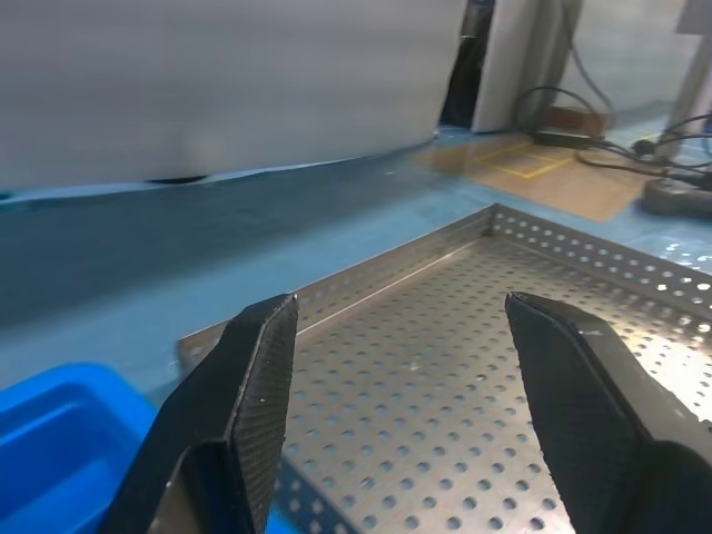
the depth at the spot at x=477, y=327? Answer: Looks like 0.357 m.
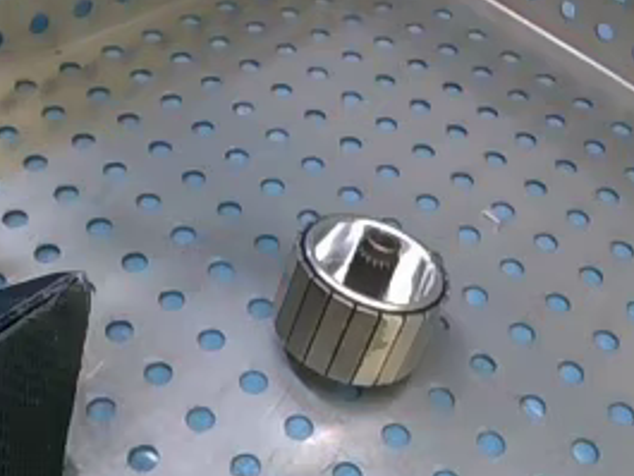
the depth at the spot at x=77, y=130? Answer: Looks like 0.255 m.
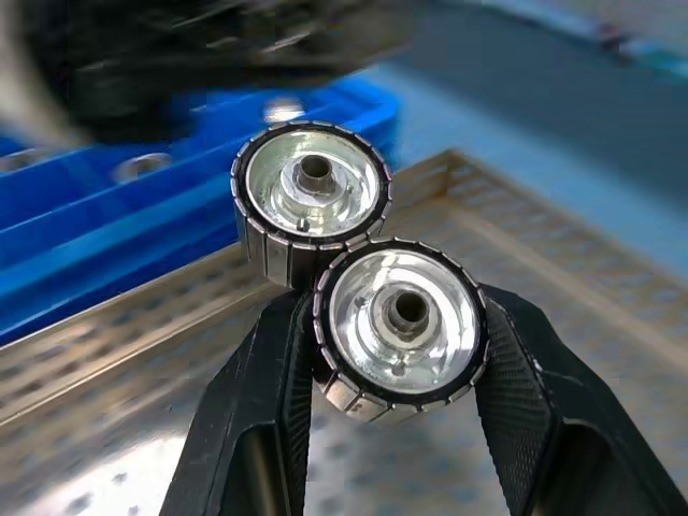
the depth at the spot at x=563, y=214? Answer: Looks like 0.245 m.
